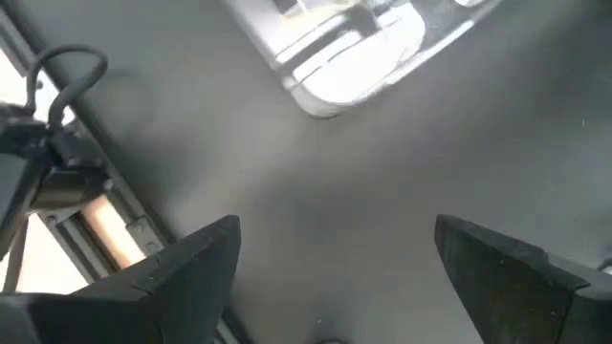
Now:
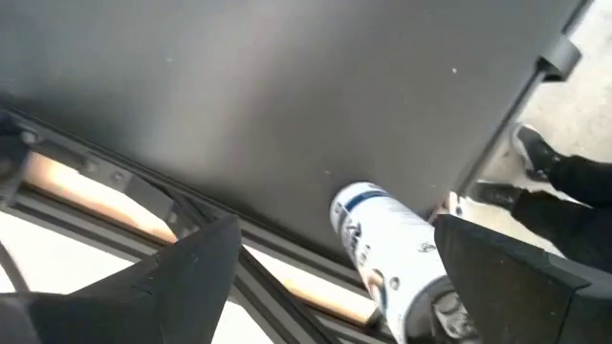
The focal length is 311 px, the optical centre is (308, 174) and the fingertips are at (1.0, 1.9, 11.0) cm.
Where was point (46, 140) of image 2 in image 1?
[118, 191]
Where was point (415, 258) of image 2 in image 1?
out of view
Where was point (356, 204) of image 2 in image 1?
out of view
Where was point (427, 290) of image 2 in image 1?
out of view
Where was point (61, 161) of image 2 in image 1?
[118, 211]
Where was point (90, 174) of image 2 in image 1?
[133, 233]
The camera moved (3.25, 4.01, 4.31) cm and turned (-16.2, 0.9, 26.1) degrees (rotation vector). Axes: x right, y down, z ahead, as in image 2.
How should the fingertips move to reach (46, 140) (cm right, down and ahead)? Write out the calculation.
In image 1: (118, 191)
Lens distortion: small
Without the rotation = (118, 191) rotated by (16.2, -0.9, -26.1) degrees = (121, 189)
Disparity in x = 121 − 46 = 75 px
Pixels from centre = 121 − 308 = -187 px
Depth = (focal length × move right − pixels from centre × move ahead) / disparity = (311 × 3.25 − (-187) × 4.31) / 75 = (1010.75 − (-805.97)) / 75 = 1816.72 / 75 = 24.2 cm
Right of the camera ≈ -20.7 cm
Down from the camera ≈ -2.7 cm
Offset = (right, down, depth) − fingertips = (-20.7, -2.7, 24.2) − (1.0, 1.9, 11.0) = (-21.7, -4.6, 13.2) cm
If I closed now, would that point be between the fingertips? no
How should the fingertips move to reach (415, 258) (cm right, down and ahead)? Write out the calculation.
In image 1: out of view, so can't triangulate
Depth by eye ≈ 18.3 cm
Right of the camera = (x − centre x) × depth / focal length = (415 − 308) × 18.3 / 311 = 6.3 cm
Down from the camera = (y − centre y) × depth / focal length = (258 − 174) × 18.3 / 311 = 4.9 cm
Offset = (right, down, depth) − fingertips = (6.3, 4.9, 18.3) − (1.0, 1.9, 11.0) = (5.3, 3.0, 7.3) cm
If I closed now, would that point be between the fingertips? no
